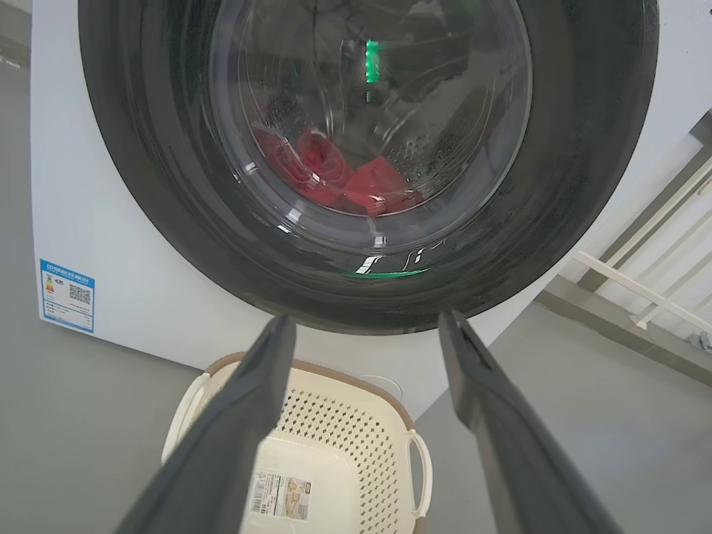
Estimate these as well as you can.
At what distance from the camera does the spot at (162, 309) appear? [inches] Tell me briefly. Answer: The camera is 18.0 inches from the spot at (162, 309).
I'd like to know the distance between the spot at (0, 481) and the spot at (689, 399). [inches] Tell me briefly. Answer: Estimated: 70.9 inches.
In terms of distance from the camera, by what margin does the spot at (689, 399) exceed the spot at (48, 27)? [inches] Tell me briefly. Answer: Approximately 36.3 inches.
